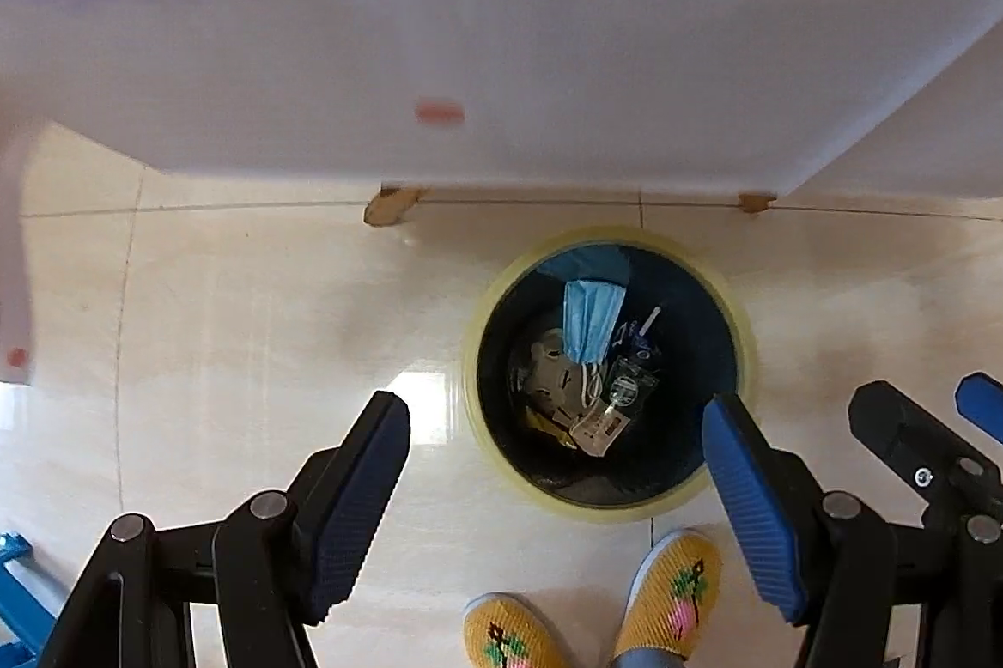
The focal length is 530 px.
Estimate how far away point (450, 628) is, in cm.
58.1
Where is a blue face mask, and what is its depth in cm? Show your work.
Pixel: (589, 303)
Opposite edges: (584, 363), (596, 280)
Apparent span = √((596 − 584)² + (363 − 280)²) = 84 px
Real span ≈ 9.2 cm
Depth = focal length × real span / apparent span = 530 × 9.2 / 84 = 58.0 cm
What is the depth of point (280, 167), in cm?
16.4
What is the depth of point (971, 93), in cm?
10.6
